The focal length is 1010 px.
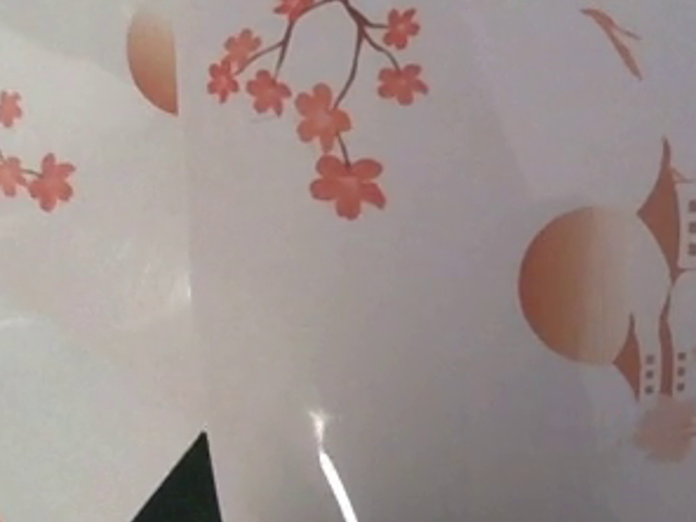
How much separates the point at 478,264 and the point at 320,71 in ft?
0.068

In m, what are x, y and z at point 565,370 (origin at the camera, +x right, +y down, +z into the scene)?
(0.018, 0.009, 0.082)

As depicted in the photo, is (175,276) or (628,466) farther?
(175,276)

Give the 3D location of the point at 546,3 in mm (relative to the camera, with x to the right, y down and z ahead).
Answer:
(16, -21, 82)

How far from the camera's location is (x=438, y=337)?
3.30 inches

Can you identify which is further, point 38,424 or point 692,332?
point 38,424

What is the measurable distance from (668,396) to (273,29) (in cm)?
4.5

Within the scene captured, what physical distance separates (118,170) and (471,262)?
4.8cm

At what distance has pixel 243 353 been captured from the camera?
0.089 metres

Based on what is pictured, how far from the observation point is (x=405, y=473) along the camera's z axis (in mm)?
85

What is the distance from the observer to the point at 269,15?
0.286ft

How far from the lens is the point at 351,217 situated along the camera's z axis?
0.280 ft

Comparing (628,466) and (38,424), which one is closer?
(628,466)

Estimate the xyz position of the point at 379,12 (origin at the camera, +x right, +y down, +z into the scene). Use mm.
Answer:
(3, -20, 85)

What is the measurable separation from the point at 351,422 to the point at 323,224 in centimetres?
1.7

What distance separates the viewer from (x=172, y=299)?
11.5 centimetres

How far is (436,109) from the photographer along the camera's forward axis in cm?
8.4

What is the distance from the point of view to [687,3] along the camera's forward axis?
0.081 metres

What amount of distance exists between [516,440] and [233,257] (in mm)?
29

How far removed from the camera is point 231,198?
0.291ft
